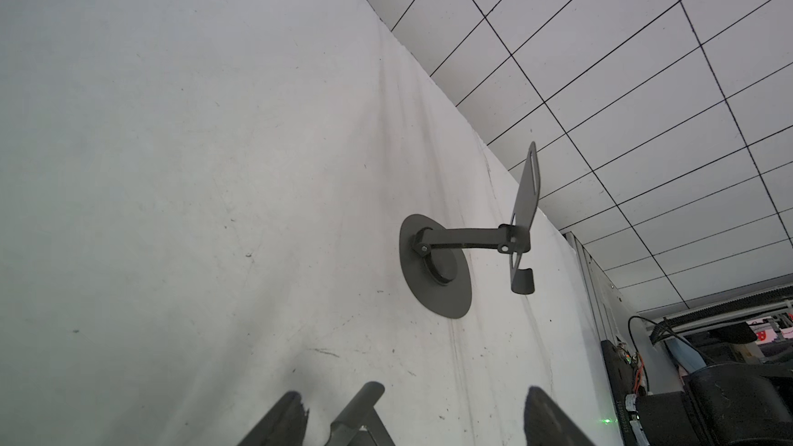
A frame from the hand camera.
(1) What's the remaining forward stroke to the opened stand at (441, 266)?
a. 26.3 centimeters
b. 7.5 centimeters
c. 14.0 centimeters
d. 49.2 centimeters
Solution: c
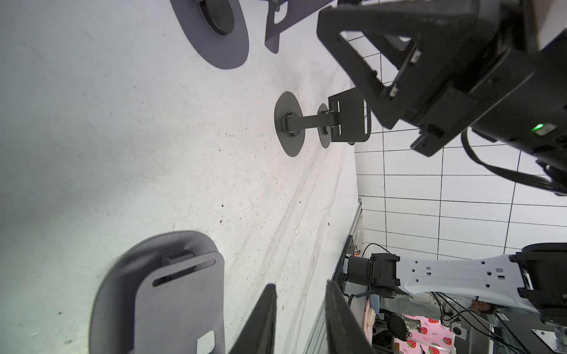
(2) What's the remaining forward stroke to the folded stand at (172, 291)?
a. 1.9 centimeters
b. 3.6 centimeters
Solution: a
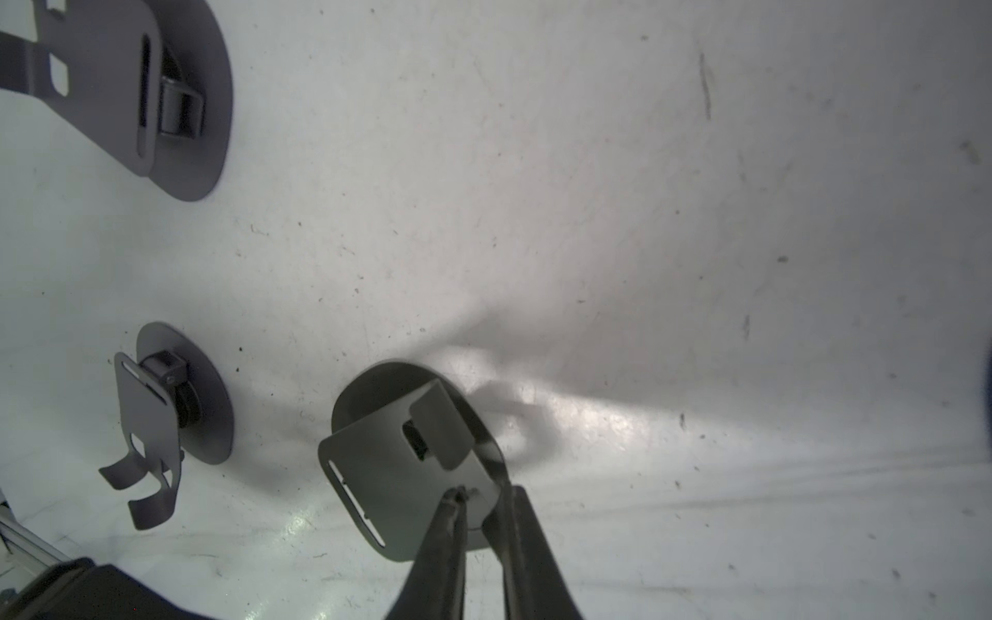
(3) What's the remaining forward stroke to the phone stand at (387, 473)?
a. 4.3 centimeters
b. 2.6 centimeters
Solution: b
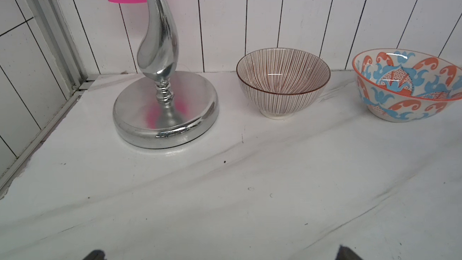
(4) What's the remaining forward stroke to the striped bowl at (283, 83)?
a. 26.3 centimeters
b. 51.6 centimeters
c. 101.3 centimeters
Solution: a
